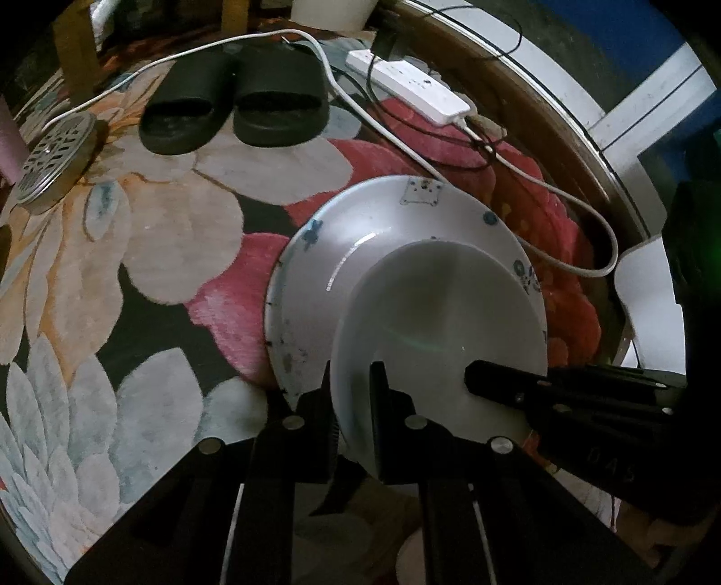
Prompt: If I'm looking through this camera, how far away is the spot at pixel x=188, y=287 in mm? Roughly is fine.
Response: 171

Prompt: Compute the depth of the small bowl at pixel x=442, y=325 in camera coordinates. Use mm. Roughly is fine.
Response: 143

Prompt: Which is the far one, the power strip at pixel x=410, y=85 or the spot at pixel x=161, y=194?
Response: power strip at pixel x=410, y=85

Prompt: Camera distance of the floral carpet at pixel x=157, y=216 in mm? Roughly is fine.
Response: 177

Prompt: Distance to the spot at pixel x=551, y=303 exceeds distance to the spot at pixel x=312, y=231 by how much in mm? Roughly is fine.
Response: 121

Prompt: Report the depth value at the spot at pixel x=227, y=384. Use mm. Roughly is fine.
Response: 162

Prompt: How far away from the viewer does the spot at pixel x=322, y=241 sit in mm? Roughly is fine.
Response: 154

